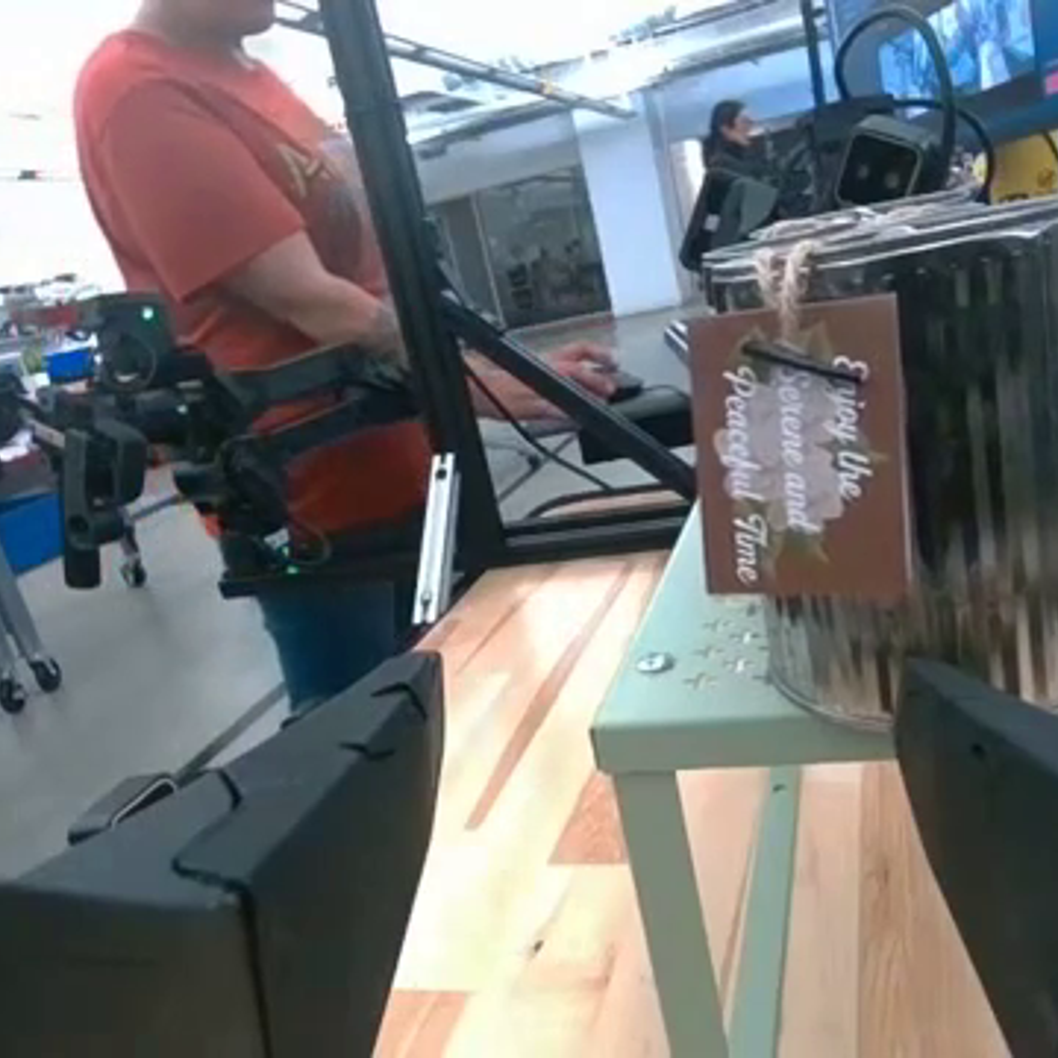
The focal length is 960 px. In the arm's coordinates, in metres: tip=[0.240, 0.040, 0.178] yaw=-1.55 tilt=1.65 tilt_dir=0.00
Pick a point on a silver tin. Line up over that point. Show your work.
Silver tin: pixel (1015, 612)
Going straight down, the gripper lands at: (744, 1045)
Error right in the image ≈ 0.063 m
Error up in the image ≈ 0.060 m
Image right, in the arm's axes = (cos(yaw), sin(yaw)) = (cos(-1.55), sin(-1.55)) = (0.021, -1.000)
Image up, in the arm's axes = (-sin(yaw), cos(yaw)) = (1.000, 0.021)
Move = error right × image right + error up × image up = 0.063 × (0.021, -1.000) + 0.060 × (1.000, 0.021) = (0.061, -0.062) m
New position = tip + move = (0.240, 0.040) + (0.061, -0.062) = (0.301, -0.022) m
Length of the move = √(0.061² + (-0.062)²) = 0.087 m
Lined up before moving (within 0.02 m)? 0.087 ≥ 0.02, so no
